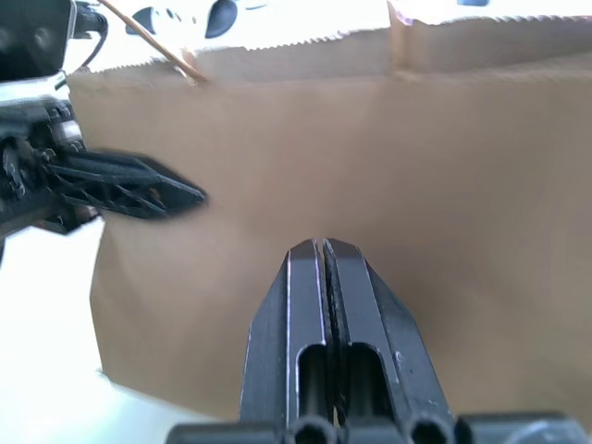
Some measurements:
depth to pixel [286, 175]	107 millimetres
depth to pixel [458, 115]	85 millimetres
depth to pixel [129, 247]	147 millimetres
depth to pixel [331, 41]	100 millimetres
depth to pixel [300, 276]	76 millimetres
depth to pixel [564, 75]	77 millimetres
